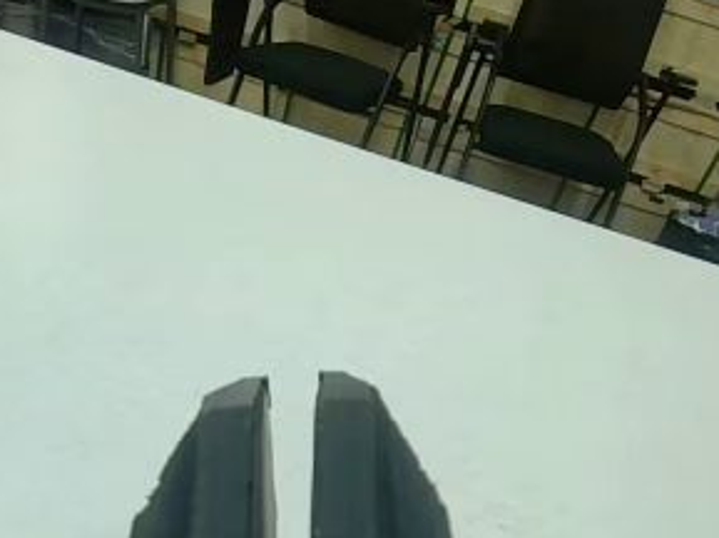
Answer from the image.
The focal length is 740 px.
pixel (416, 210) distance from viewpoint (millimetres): 552
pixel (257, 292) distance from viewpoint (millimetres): 380
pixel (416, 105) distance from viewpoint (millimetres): 2701
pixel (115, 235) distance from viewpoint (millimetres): 396
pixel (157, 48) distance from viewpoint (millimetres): 2736
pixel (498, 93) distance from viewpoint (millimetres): 2685
